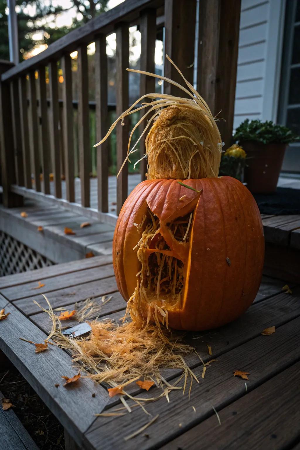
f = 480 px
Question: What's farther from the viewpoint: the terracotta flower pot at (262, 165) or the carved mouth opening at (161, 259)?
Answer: The terracotta flower pot, I'd say.

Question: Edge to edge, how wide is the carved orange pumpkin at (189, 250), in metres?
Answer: Best guess: 0.362 metres.

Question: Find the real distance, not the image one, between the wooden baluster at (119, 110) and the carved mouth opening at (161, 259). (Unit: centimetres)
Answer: 74.9 centimetres or so.

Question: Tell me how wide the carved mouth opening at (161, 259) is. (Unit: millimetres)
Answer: Roughly 112 millimetres.

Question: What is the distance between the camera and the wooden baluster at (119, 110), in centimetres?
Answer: Depth: 176.1 centimetres.

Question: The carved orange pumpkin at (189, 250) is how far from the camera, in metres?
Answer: Estimated at 1.153 metres.

